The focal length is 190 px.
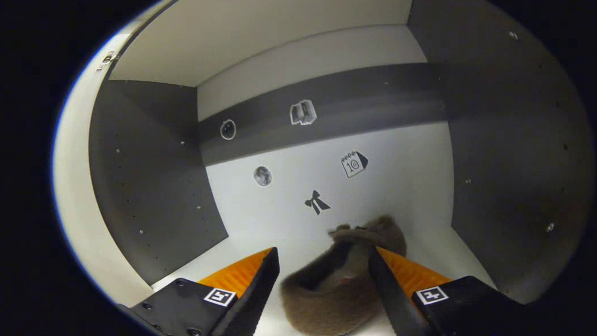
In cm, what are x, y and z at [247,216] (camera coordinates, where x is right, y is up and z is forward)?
(-11.5, -11.8, 37.7)

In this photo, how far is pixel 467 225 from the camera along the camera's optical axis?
0.165 metres

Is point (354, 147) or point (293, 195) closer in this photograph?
point (354, 147)

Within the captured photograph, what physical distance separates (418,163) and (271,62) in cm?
33.2

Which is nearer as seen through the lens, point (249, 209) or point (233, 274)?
point (233, 274)

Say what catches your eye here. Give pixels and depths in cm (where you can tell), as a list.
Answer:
- shoe cabinet [146, 193]
- white shelf [225, 261]: 29.6 cm

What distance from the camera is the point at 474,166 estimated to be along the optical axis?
14.8 centimetres

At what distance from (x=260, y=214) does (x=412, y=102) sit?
1.201ft

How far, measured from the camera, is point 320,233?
31.8 cm

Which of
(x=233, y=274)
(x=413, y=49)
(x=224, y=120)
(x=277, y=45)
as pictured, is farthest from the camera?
(x=224, y=120)

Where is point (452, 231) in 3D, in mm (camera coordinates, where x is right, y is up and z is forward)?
(259, -123, 207)

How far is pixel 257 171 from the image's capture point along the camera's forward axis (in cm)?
34.2

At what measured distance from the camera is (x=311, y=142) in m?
0.292

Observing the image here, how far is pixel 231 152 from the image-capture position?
35.8 cm

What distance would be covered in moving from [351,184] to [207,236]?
350mm

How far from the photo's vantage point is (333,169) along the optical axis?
28.7 cm

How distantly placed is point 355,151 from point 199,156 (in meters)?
0.349

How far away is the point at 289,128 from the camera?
302 mm
